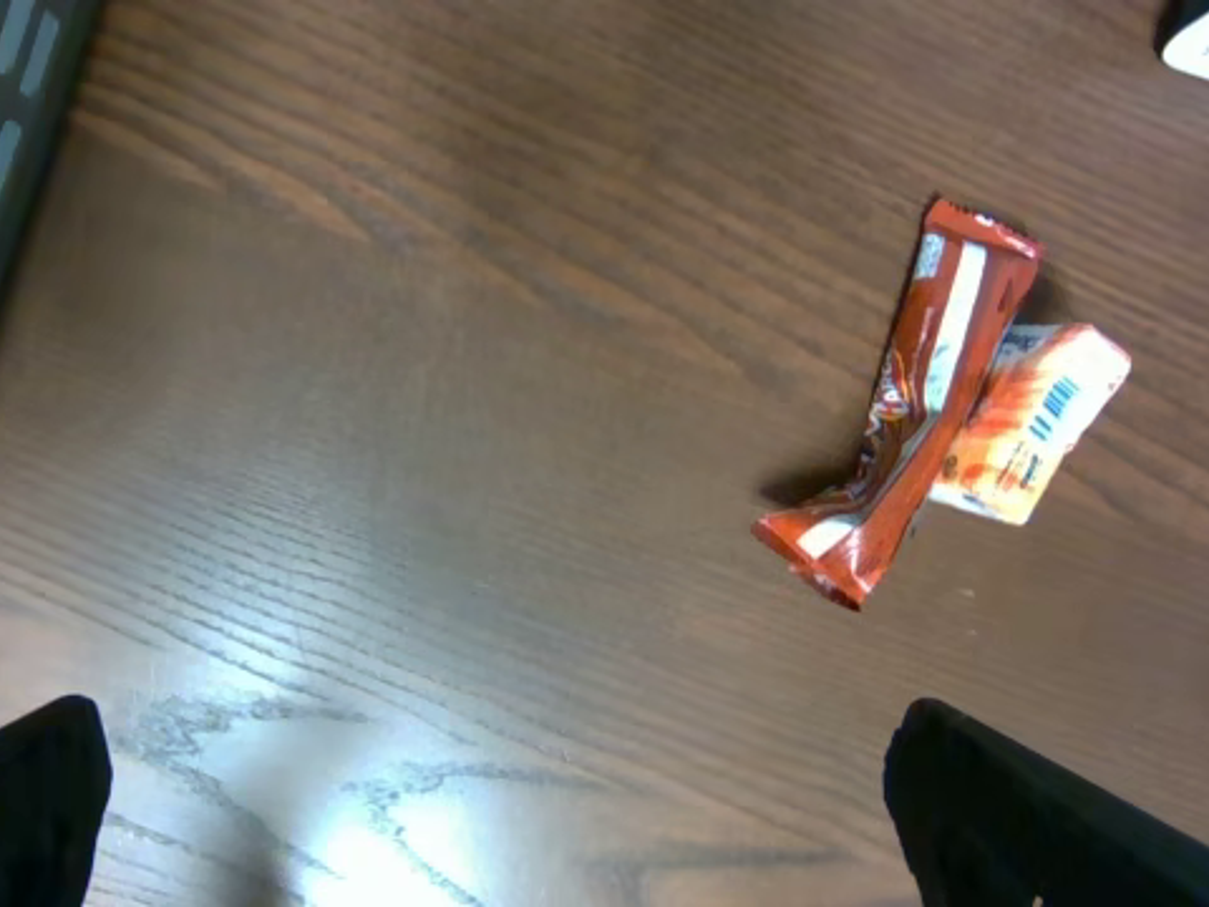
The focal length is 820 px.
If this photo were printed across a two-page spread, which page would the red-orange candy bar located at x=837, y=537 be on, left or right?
Right.
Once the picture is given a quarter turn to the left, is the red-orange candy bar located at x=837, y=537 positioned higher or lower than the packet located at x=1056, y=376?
Lower.
